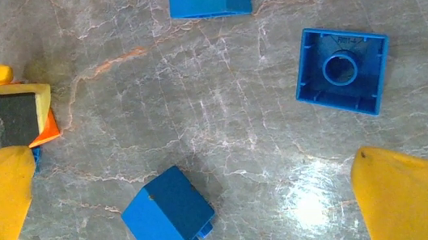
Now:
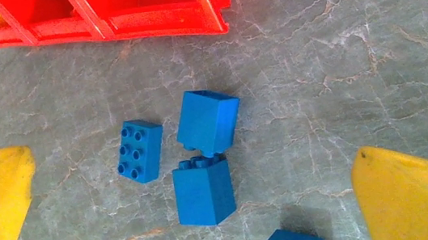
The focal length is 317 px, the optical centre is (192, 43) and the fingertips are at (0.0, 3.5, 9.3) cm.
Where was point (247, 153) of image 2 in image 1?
out of view
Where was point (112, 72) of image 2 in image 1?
out of view
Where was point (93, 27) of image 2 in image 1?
out of view
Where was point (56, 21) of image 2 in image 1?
out of view
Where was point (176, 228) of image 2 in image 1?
[163, 45]
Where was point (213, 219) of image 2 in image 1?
[222, 3]
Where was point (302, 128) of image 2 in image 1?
out of view
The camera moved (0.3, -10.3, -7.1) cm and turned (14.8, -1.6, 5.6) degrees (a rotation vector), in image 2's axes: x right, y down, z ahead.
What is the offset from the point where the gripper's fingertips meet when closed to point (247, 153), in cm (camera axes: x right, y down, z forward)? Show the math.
In image 1: out of view, so can't triangulate
Estimated depth ≈ 23.9 cm
Right of the camera = (x - centre x) · depth / focal length = (247 - 192) · 23.9 / 317 = 4.1 cm
Down from the camera = (y - centre y) · depth / focal length = (153 - 43) · 23.9 / 317 = 8.3 cm
From the fingertips = (right, down, depth) - fingertips = (4.1, 8.3, 23.9) - (0.0, 3.5, 9.3) = (4.1, 4.8, 14.6) cm
Would the fingertips close on that exact spot? no
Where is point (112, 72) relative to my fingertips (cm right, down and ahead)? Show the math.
In image 1: out of view, so can't triangulate
Estimated depth ≈ 32.9 cm
Right of the camera = (x - centre x) · depth / focal length = (112 - 192) · 32.9 / 317 = -8.3 cm
Down from the camera = (y - centre y) · depth / focal length = (72 - 43) · 32.9 / 317 = 3.0 cm
From the fingertips = (right, down, depth) - fingertips = (-8.3, 3.0, 32.9) - (0.0, 3.5, 9.3) = (-8.3, -0.5, 23.6) cm
Would the fingertips close on that exact spot? no
